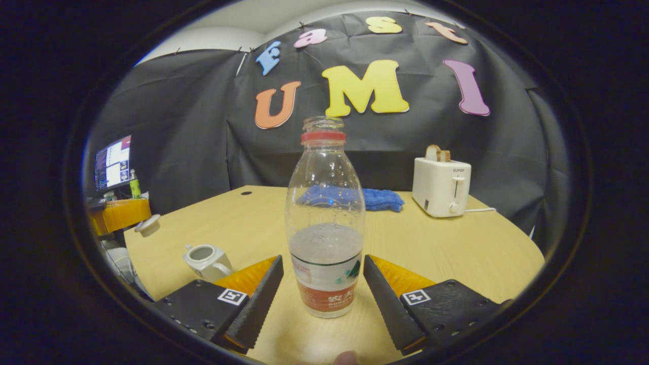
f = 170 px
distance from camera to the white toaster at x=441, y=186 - 33.9 cm
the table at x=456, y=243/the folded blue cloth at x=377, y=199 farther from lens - the folded blue cloth
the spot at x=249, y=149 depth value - 90.1 cm
